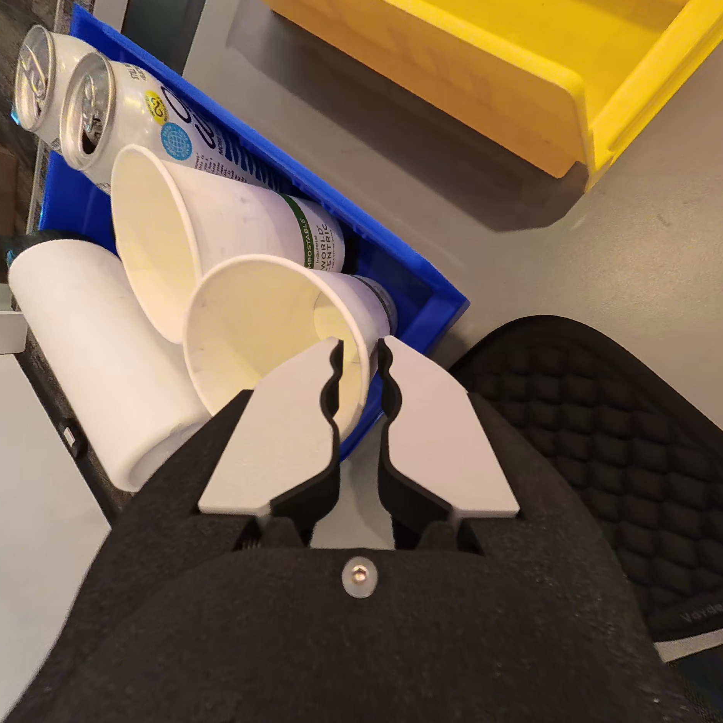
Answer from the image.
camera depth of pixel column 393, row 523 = 24.7 cm
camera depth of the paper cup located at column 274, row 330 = 17.2 cm
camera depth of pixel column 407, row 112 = 20.7 cm
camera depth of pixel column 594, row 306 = 17.4 cm
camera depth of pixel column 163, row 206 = 15.4 cm
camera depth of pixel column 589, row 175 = 12.8 cm
